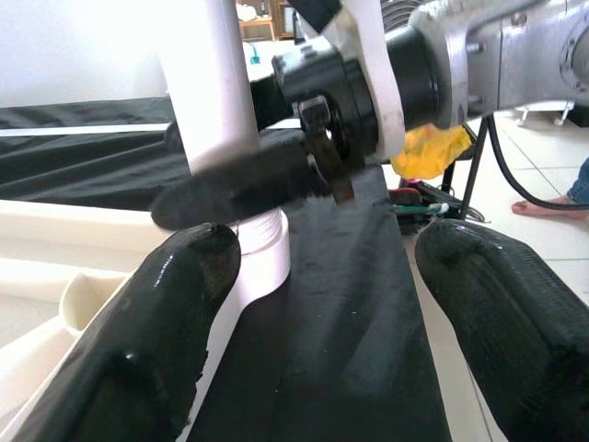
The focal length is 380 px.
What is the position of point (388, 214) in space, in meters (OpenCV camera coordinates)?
(0.065, -0.007, 0.269)

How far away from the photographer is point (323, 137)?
0.14 meters

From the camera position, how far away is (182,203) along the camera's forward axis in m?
0.15

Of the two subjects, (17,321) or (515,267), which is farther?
(17,321)

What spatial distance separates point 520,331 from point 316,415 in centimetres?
11.7

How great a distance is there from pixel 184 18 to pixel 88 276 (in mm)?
128

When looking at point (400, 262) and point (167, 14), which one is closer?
point (167, 14)

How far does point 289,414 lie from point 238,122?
0.412 ft

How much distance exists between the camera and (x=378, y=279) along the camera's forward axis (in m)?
0.22

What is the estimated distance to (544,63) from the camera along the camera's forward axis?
0.481 feet

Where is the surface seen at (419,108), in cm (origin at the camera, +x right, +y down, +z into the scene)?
(4.9, -4.7, 15.0)

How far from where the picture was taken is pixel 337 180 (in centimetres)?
13.9

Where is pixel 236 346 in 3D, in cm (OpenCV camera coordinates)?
(-3.3, 6.3, 19.0)

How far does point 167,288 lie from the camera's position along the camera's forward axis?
0.07m

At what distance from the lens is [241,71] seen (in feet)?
0.47

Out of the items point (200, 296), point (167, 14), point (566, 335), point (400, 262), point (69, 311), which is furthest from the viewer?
point (400, 262)

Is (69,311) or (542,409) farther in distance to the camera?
(69,311)

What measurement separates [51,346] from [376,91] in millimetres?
182

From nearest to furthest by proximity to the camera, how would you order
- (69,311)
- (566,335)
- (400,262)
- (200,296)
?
(566,335) < (200,296) < (69,311) < (400,262)

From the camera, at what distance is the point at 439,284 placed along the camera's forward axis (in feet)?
0.29

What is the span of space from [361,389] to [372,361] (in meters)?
0.01

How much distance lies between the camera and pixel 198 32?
133 millimetres

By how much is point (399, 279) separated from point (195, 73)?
0.507 ft
